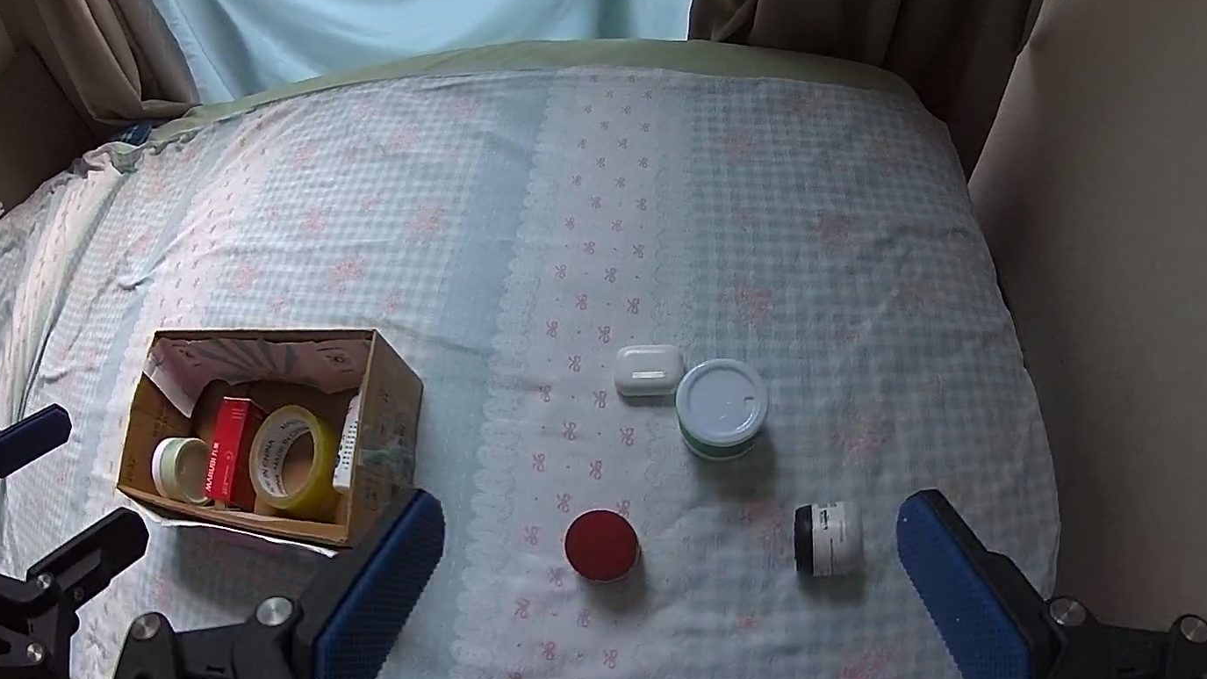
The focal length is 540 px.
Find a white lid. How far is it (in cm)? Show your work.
Pixel: (722, 408)
Edge pixels: (676, 402), (767, 402)
Size in pixels = 767 - 676 = 91 px
Real size ≈ 6.8 cm
Distance from the camera = focal length · real size / size in pixels = 540 · 6.8 / 91 = 40.4 cm
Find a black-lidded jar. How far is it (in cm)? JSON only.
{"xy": [829, 539], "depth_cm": 34.6}
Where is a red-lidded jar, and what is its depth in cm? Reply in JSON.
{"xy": [603, 546], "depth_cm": 36.3}
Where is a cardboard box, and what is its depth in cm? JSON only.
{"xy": [394, 408], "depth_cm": 39.5}
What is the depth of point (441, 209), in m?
0.549
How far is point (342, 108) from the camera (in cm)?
64.4
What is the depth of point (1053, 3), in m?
0.484
